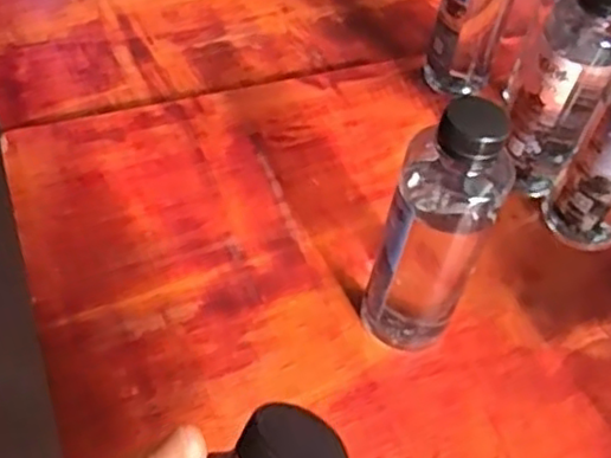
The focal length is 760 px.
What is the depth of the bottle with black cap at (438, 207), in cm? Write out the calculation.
Edges: (483, 97), (399, 349)
Physical size ≈ 14.6 cm
Apparent size = sqrt((483 - 399)^2 + (349 - 97)^2) = 266 px
Depth = focal length * physical size / apparent size = 760 * 14.6 / 266 = 41.7 cm
